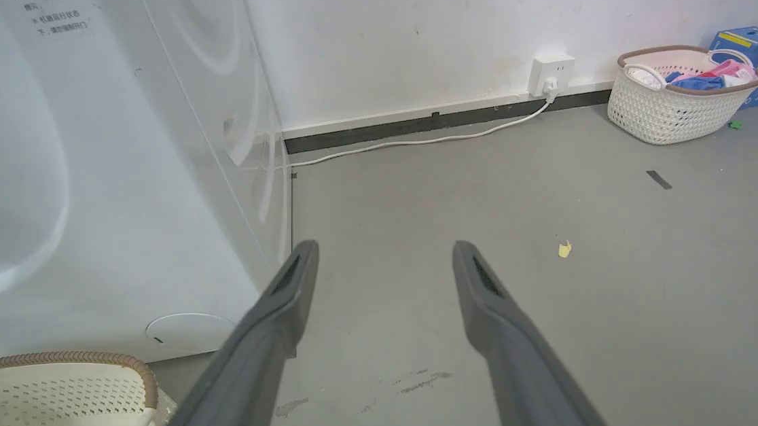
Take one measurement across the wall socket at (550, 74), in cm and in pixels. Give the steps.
Physical size ≈ 10.5 cm
Edge pixels: (530, 73), (572, 76)
Apparent size = sqrt((572 - 530)^2 + (76 - 73)^2) = 42 px
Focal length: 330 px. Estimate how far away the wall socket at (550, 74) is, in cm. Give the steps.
Distance from the camera = focal length * physical size / apparent size = 330 * 10.5 / 42 = 82.5 cm
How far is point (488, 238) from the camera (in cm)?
63.2
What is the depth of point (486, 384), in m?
0.457
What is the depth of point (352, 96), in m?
0.796
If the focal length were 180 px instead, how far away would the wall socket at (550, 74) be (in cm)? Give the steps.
Distance from the camera = focal length * physical size / apparent size = 180 * 10.5 / 42 = 45.0 cm
